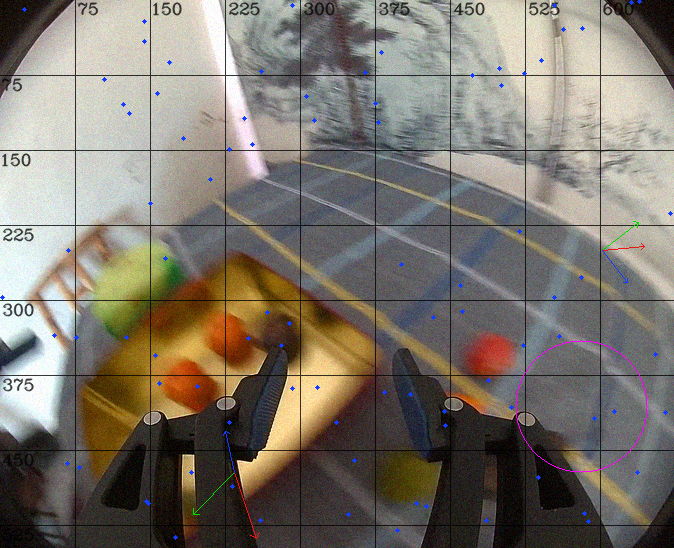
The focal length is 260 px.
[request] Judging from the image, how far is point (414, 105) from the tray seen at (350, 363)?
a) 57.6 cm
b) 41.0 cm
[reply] a) 57.6 cm
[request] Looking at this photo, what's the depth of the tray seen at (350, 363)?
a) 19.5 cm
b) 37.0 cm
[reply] a) 19.5 cm
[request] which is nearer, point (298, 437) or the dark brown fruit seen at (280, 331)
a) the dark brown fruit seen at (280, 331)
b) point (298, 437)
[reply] b) point (298, 437)
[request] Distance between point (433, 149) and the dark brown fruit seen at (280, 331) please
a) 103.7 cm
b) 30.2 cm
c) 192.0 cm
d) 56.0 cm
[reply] d) 56.0 cm
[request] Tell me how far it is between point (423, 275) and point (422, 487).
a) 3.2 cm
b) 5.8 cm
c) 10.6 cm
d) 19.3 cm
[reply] d) 19.3 cm
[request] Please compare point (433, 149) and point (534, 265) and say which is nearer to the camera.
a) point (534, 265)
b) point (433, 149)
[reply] a) point (534, 265)
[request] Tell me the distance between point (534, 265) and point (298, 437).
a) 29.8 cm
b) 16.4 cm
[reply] a) 29.8 cm
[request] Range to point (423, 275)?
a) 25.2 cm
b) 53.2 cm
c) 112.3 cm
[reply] a) 25.2 cm
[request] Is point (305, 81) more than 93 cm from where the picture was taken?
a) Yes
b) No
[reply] b) No
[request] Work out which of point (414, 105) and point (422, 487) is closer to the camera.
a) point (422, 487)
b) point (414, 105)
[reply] a) point (422, 487)
